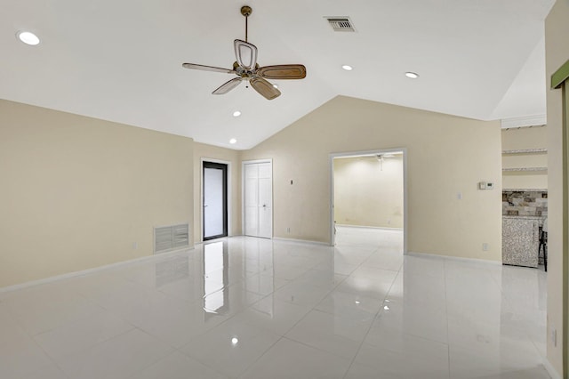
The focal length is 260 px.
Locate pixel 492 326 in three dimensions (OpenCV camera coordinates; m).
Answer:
(2.04, 1.33, 2.50)

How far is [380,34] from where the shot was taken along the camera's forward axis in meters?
2.66

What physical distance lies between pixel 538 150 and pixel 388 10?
4171mm

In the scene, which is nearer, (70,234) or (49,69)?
(49,69)

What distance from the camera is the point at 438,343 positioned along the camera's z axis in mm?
2201

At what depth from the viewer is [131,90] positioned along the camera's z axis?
3885 millimetres

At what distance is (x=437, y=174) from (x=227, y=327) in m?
4.66

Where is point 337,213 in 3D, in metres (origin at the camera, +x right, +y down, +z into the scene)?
(1.92, 0.86, 9.30)

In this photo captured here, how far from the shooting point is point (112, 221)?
4.55 meters

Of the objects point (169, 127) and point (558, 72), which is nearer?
point (558, 72)

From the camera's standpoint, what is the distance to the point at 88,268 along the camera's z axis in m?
4.22

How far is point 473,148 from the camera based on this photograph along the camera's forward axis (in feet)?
15.4

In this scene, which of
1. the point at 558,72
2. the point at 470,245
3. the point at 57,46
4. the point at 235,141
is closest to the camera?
the point at 558,72

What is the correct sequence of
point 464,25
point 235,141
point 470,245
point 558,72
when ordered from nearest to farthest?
point 558,72, point 464,25, point 470,245, point 235,141

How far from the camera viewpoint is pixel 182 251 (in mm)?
5652

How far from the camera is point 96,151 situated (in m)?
4.35

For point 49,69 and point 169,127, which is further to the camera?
point 169,127

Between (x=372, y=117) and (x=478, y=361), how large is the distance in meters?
4.70

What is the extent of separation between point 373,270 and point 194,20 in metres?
4.40

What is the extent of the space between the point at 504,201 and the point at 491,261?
1.10m

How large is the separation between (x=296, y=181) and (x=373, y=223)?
3.55 m

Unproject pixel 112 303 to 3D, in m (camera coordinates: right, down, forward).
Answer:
(-2.04, 1.35, 3.04)

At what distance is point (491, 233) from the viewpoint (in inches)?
180
